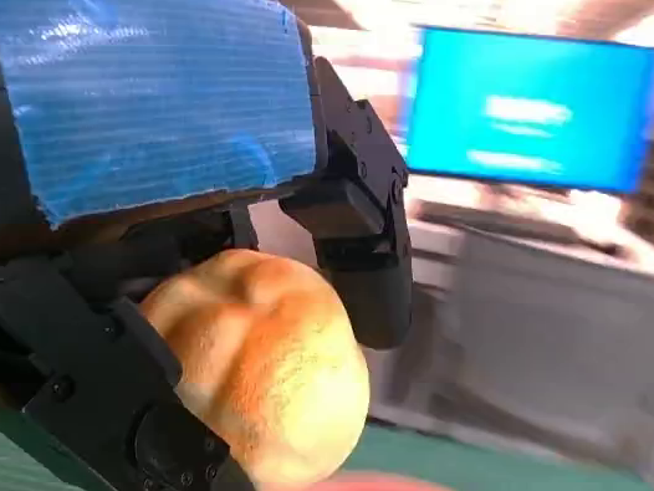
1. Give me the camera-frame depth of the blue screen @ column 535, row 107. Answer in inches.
43.9 inches
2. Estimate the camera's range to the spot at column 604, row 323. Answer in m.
0.863 meters
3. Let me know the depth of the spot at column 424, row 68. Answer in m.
1.106 meters
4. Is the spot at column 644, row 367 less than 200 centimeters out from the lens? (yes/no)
yes
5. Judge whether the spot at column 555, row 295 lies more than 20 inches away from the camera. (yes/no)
yes
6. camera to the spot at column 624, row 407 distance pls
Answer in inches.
34.7 inches
